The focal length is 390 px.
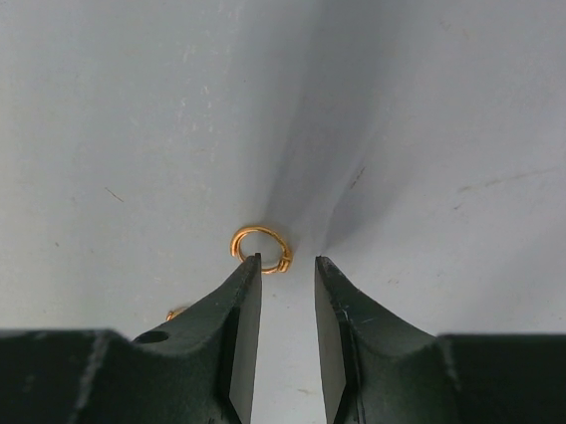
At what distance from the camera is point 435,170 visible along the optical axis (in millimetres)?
135

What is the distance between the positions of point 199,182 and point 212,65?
0.042m

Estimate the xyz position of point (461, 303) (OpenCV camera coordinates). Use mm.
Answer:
(78, 40, 167)

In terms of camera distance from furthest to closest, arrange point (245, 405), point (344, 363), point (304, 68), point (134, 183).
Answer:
point (134, 183)
point (304, 68)
point (245, 405)
point (344, 363)

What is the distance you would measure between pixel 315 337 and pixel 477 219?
8.9 cm

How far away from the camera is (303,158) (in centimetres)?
13.5

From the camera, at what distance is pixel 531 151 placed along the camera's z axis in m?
0.130

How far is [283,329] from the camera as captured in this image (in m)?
0.180

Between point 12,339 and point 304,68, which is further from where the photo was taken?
point 304,68

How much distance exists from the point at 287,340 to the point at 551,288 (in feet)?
0.385

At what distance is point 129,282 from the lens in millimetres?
169

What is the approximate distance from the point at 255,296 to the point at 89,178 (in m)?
0.076

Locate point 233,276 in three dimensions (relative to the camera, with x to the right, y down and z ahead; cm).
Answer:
(-1.5, 2.0, 12.0)

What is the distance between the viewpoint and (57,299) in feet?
0.580

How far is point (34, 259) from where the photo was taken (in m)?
0.165

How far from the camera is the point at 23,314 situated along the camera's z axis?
0.183m

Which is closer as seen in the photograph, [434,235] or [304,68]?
[304,68]

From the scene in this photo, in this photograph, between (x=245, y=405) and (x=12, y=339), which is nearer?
(x=12, y=339)

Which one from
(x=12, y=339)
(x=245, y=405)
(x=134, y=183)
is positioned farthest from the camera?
(x=134, y=183)

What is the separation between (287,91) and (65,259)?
117 mm

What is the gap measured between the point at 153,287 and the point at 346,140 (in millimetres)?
104

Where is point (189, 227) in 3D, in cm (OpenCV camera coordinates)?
(-3.6, 0.6, 15.2)

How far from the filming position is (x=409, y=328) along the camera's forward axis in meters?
0.079
